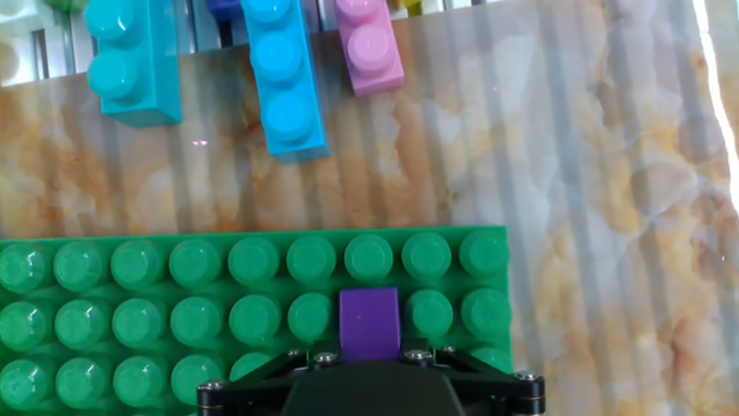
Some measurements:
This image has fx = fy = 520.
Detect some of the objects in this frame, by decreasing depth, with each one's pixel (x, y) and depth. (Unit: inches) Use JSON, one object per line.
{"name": "pink toy block", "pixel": [366, 32], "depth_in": 11.4}
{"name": "blue toy block", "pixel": [134, 73], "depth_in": 10.9}
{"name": "blue toy block", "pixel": [281, 58], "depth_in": 10.7}
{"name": "green building block baseplate", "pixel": [117, 325], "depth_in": 9.0}

